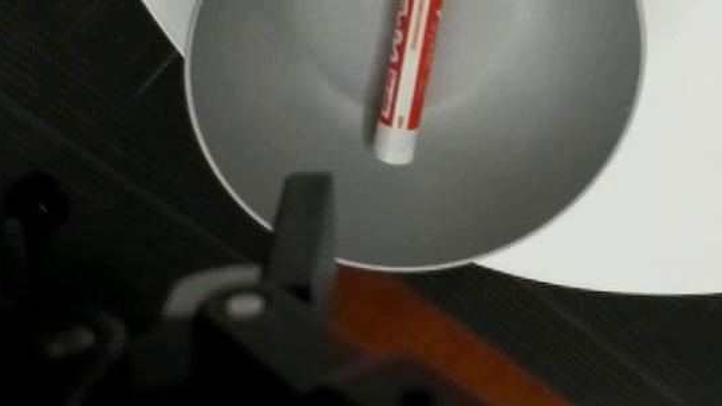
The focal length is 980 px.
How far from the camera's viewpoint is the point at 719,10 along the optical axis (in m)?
0.425

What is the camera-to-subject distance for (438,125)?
43.4 centimetres

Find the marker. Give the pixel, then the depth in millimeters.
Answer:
(415,24), 393 millimeters

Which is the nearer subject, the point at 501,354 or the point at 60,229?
the point at 60,229

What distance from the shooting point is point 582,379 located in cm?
148.3

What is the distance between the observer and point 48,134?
1.244 meters

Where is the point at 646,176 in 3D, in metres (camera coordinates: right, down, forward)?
(0.138, -0.013, 0.471)

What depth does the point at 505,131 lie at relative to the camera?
42.1cm

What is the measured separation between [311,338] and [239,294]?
0.013m

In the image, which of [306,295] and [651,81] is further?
[651,81]

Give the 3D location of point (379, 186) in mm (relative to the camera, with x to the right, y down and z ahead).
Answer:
(8, -7, 423)

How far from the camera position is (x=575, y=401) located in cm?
150.6

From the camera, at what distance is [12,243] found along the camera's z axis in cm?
125.5

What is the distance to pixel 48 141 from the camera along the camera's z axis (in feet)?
4.095

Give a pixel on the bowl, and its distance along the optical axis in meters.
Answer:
(537, 149), 0.409 meters

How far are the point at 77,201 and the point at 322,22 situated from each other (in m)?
0.952

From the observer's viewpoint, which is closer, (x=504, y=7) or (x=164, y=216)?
(x=504, y=7)

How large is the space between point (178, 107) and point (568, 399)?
0.733m

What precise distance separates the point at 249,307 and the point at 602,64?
0.971 ft
